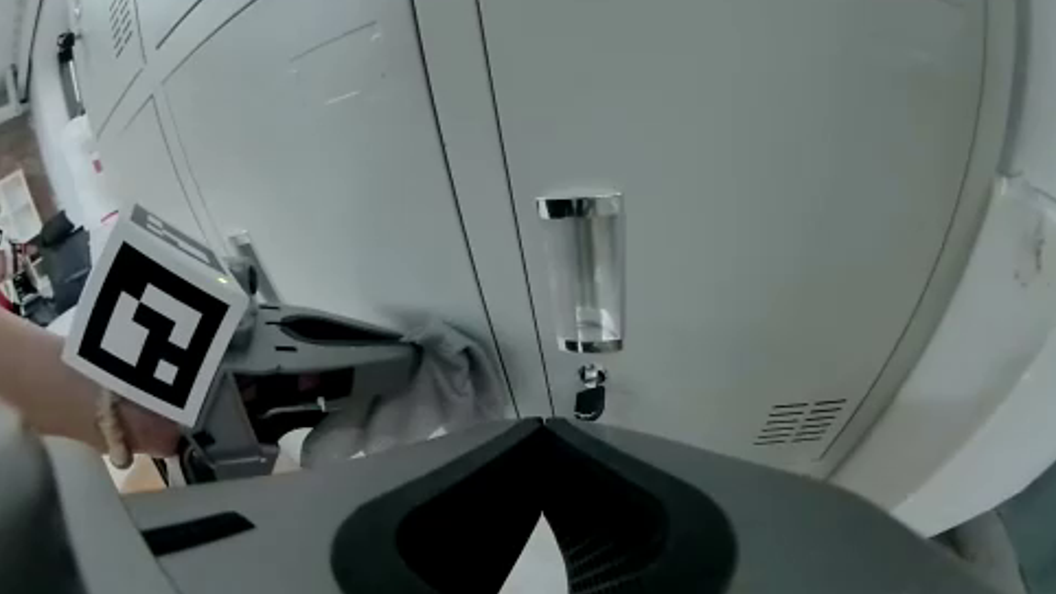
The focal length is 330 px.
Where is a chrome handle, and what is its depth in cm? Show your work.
Position in the image: (581, 268)
Edges: (549, 276), (624, 272)
Apparent span = sqrt((624 - 549)^2 + (276 - 272)^2) = 75 px
Physical span ≈ 4.2 cm
Depth = focal length * physical span / apparent span = 330 * 4.2 / 75 = 18.5 cm
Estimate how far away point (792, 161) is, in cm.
13.6
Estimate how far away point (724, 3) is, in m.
0.109
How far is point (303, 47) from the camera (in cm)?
14.1
